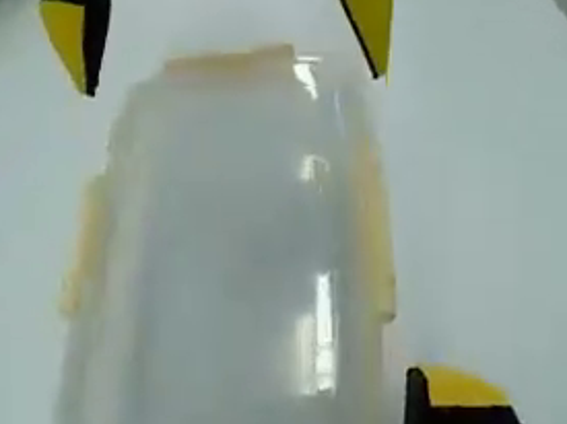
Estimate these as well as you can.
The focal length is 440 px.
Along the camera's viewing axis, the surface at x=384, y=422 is 17.9 cm out.
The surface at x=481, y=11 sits 28.7 cm from the camera.
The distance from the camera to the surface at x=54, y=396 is 19.4 cm.
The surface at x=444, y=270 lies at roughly 20.8 cm from the camera.
